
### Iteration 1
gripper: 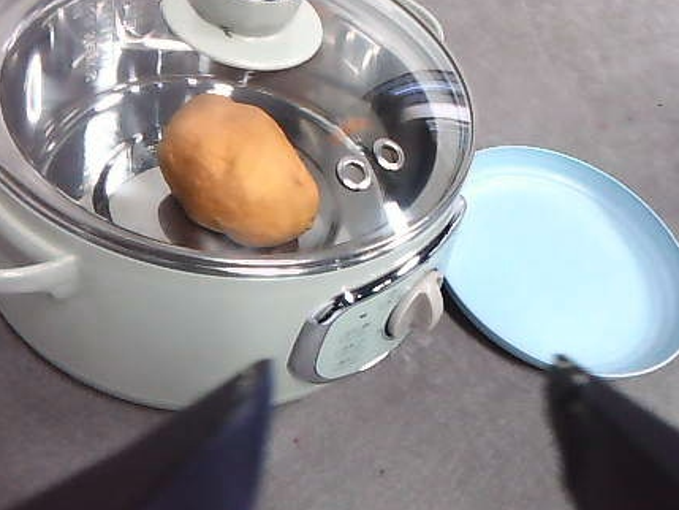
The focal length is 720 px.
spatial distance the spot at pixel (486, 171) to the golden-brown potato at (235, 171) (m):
0.23
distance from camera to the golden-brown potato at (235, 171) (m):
0.37
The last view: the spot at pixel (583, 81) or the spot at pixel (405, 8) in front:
spot at pixel (405, 8)

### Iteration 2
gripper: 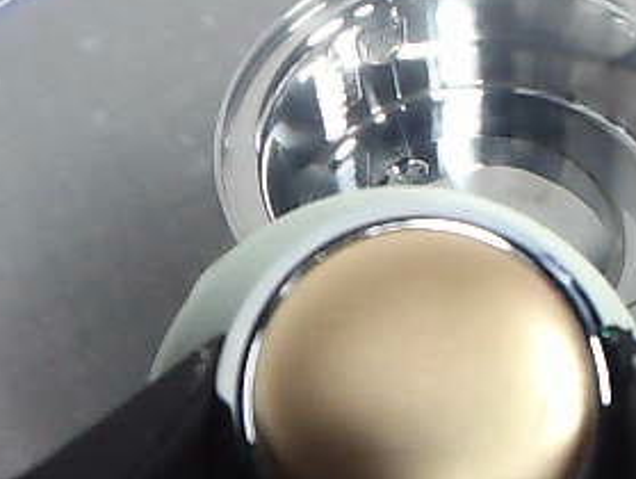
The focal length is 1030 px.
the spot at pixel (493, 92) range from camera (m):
0.52

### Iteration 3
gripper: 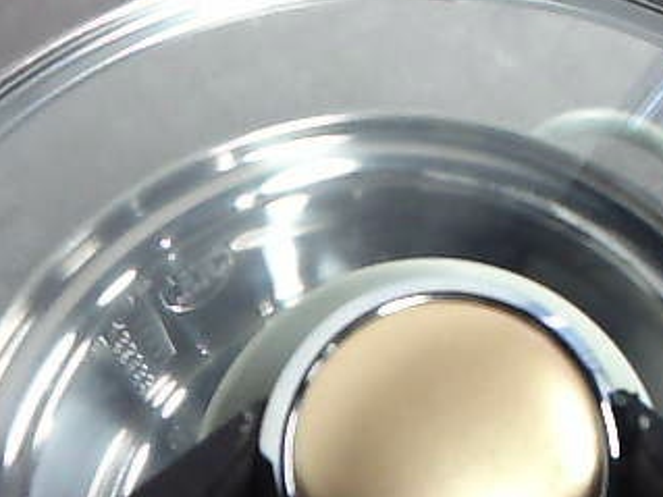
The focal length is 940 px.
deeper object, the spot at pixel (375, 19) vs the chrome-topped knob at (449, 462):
spot at pixel (375, 19)

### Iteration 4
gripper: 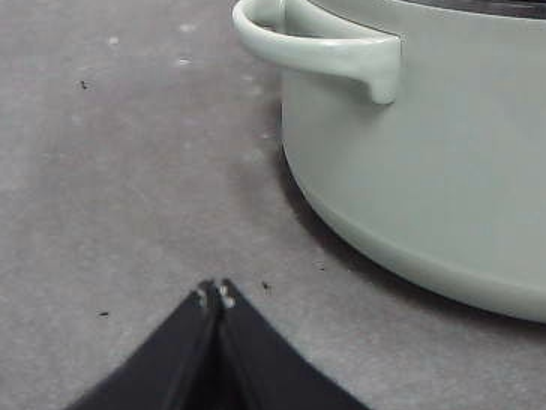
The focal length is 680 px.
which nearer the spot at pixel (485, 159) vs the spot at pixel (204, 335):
spot at pixel (204, 335)
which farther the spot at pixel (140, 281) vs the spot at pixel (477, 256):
spot at pixel (140, 281)
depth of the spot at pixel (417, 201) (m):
0.25
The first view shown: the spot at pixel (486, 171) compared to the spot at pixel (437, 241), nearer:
spot at pixel (437, 241)
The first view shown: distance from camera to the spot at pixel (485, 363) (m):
0.44
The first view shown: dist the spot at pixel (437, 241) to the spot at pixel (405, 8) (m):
0.16
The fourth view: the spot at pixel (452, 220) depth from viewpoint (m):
0.25
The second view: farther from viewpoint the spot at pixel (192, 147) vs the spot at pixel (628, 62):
spot at pixel (192, 147)
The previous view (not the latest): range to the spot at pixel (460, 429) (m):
0.11
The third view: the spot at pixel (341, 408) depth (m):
0.11
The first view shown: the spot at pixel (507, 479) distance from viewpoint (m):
0.40
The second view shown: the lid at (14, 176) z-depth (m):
0.65
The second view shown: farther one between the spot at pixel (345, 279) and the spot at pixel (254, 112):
spot at pixel (254, 112)
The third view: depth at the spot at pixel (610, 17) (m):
0.20
